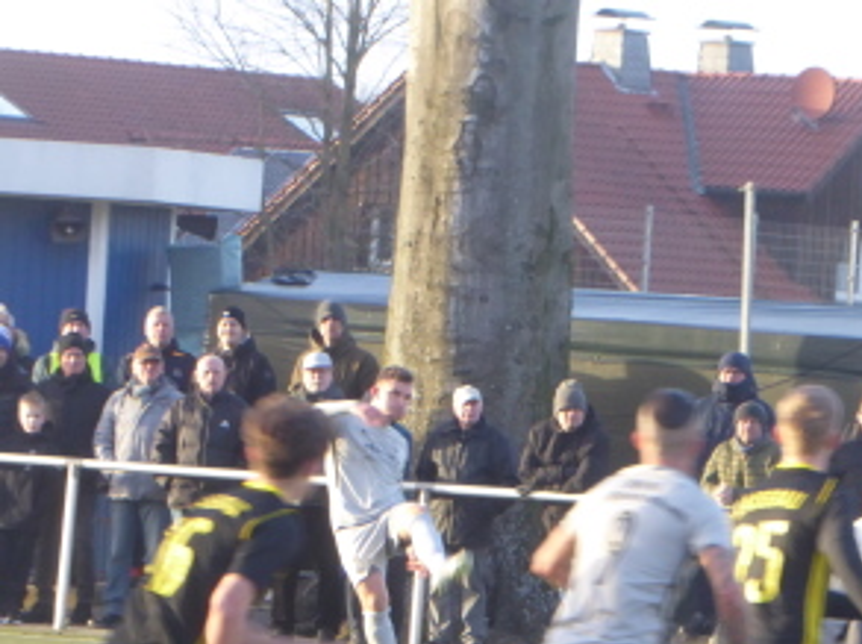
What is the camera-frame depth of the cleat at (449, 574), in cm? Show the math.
Opposite edges: (430, 583), (473, 556)
True size parallel to the image plane ≈ 25.6 cm
Apparent size = √((473 - 430)² + (583 - 556)²) = 51 px
Focal length ≈ 12220 px
Distance = focal length · true size / apparent size = 12220 · 25.6 / 51 = 6134.0 cm
